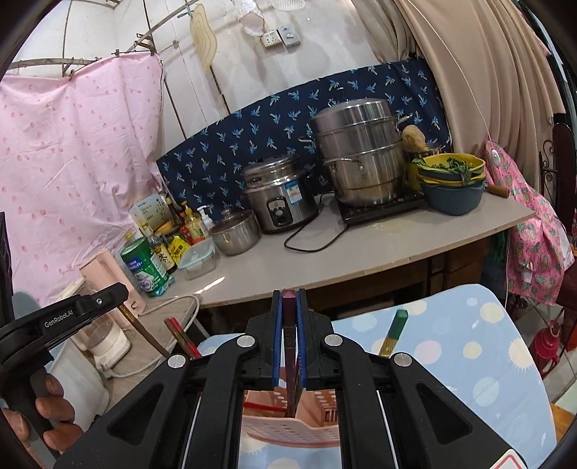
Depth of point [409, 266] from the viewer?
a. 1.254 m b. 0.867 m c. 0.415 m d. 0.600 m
d
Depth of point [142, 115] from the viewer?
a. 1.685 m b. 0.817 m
b
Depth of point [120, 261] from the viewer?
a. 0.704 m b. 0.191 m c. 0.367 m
a
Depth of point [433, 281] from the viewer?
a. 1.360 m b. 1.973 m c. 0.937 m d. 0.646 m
d
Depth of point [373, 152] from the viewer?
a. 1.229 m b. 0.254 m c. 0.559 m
c
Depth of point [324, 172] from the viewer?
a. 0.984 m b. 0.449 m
a
